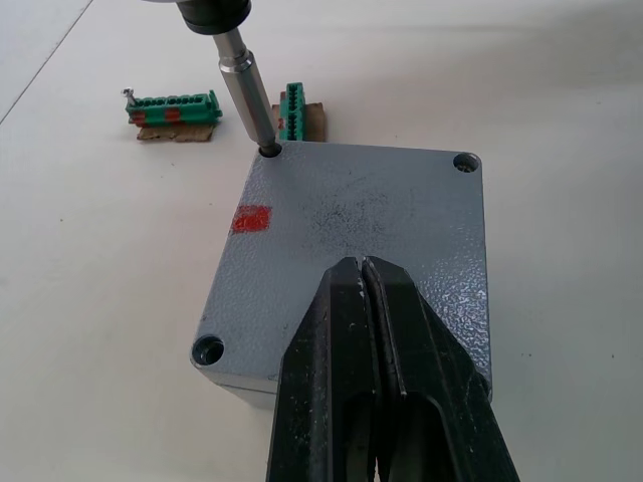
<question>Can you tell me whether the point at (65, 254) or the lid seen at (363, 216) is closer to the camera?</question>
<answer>The lid seen at (363, 216)</answer>
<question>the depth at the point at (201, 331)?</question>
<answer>93 millimetres</answer>
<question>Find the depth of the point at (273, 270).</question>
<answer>101 millimetres</answer>
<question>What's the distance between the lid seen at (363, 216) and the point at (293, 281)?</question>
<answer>26 millimetres</answer>
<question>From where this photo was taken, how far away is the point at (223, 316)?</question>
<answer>95 millimetres</answer>
